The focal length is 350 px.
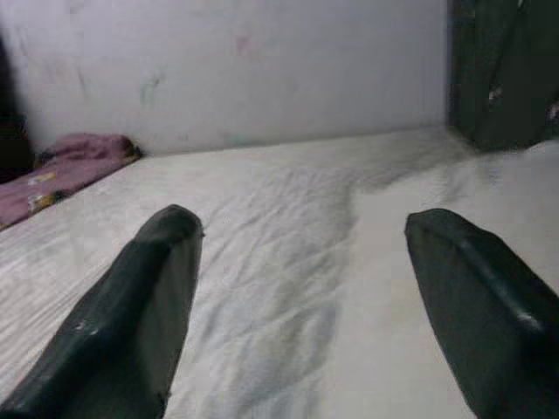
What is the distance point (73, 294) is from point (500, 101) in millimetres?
939

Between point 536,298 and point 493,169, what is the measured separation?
409mm

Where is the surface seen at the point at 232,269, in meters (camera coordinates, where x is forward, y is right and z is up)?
(0.618, -0.082, -0.111)

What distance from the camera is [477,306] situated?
2.73 inches

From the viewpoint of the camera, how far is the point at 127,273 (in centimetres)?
6.6

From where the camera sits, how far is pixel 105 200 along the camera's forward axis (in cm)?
110.8

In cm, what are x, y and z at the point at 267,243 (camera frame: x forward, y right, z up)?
(68.5, -2.4, -7.3)

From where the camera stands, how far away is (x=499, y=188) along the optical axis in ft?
1.185

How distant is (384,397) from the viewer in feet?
0.729

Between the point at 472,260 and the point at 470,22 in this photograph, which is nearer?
the point at 472,260

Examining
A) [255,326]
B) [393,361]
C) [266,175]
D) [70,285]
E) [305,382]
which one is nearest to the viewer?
[393,361]

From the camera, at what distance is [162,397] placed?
7.2 centimetres

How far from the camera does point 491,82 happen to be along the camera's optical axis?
0.808m

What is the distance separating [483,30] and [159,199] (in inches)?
36.70

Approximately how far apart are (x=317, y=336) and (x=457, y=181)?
252mm

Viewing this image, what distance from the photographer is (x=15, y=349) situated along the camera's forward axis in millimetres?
509

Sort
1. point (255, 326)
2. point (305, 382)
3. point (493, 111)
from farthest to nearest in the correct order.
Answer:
1. point (493, 111)
2. point (255, 326)
3. point (305, 382)

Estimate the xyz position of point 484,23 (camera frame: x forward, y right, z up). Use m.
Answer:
(0.824, 0.476, 0.425)

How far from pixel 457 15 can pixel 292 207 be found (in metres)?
0.752

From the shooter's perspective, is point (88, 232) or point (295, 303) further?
point (88, 232)

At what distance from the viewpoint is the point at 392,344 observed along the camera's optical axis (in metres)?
0.253

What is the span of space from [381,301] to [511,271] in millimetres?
248

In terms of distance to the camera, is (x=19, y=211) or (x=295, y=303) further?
(x=19, y=211)
